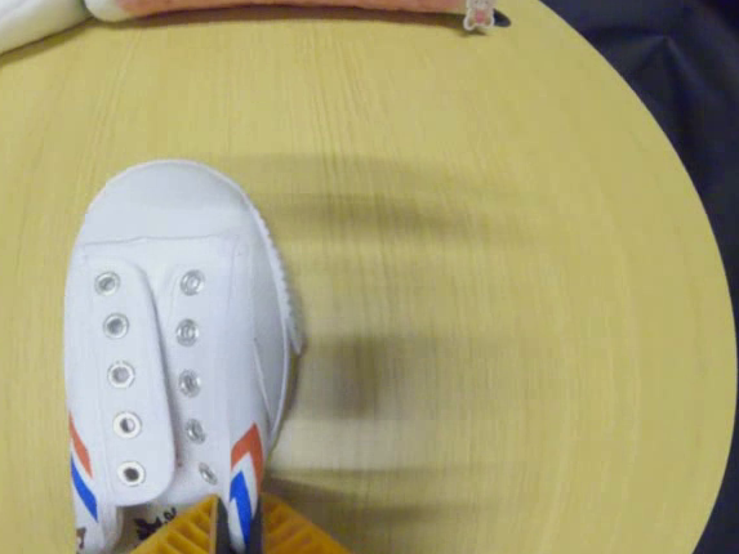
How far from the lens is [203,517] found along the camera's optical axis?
0.11 metres

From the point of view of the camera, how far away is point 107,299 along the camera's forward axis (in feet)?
0.41

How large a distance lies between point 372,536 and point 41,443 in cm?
15.7

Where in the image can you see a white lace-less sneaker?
[176, 347]

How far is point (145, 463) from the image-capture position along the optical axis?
0.11 meters

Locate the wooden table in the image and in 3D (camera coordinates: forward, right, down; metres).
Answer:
[502,379], at (0.176, 0.062, 0.049)

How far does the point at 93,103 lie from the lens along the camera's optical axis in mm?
209

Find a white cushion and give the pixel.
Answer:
(5,1)

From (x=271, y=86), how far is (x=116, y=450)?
0.24m

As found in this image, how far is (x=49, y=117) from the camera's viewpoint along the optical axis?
20.0 centimetres

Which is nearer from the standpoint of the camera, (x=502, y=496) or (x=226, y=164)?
(x=502, y=496)

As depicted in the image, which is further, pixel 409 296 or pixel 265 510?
pixel 409 296

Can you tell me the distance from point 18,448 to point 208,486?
0.10m

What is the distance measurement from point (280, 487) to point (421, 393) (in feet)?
0.24

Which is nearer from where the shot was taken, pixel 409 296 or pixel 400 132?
pixel 409 296

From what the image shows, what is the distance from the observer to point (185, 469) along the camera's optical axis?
121 mm

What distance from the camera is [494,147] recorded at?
238 mm

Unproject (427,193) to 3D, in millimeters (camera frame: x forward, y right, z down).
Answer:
(210, 32, -49)

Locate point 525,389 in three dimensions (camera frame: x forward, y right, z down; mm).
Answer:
(176, 75, 54)

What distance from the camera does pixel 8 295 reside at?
0.497ft
